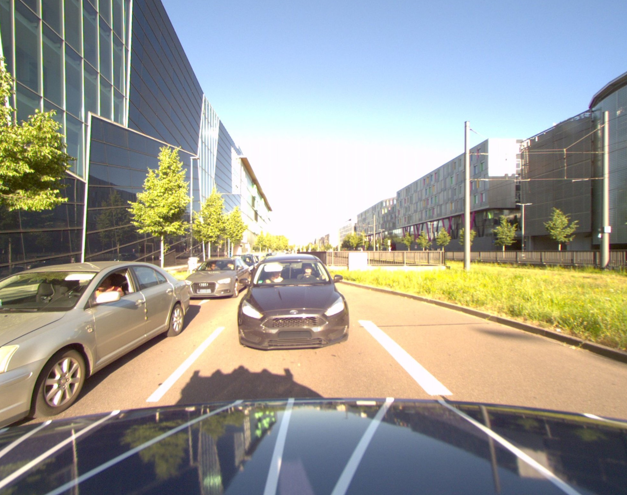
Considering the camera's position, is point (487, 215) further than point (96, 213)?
Yes

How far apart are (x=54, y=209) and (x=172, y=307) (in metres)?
4.96

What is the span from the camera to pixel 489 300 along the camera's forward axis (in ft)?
25.9

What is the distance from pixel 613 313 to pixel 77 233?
21.1m

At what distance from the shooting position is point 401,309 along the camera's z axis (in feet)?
27.4

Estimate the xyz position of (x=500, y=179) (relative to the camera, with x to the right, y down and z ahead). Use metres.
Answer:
(43.20, -15.69, 72.16)

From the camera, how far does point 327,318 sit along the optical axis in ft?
14.0

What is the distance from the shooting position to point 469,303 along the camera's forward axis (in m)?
7.95

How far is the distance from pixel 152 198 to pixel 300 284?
13141 mm

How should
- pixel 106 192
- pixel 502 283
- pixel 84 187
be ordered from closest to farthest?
pixel 502 283 < pixel 84 187 < pixel 106 192

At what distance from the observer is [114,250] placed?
1825cm

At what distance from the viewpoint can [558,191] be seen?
53637 mm

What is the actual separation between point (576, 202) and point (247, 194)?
209 ft

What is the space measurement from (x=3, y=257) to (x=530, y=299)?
61.2 ft

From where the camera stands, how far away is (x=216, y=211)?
25492 millimetres

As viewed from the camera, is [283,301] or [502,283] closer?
[283,301]

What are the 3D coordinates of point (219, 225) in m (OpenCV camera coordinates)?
(-8.70, -1.97, 26.04)

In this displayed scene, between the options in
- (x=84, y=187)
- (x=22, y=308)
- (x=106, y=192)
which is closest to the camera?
(x=22, y=308)

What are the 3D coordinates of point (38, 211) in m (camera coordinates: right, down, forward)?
(-6.85, -0.89, 6.76)

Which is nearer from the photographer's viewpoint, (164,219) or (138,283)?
(138,283)

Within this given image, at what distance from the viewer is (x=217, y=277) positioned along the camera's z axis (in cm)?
970

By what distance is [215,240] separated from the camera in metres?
25.0

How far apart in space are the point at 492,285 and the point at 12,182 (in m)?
15.2
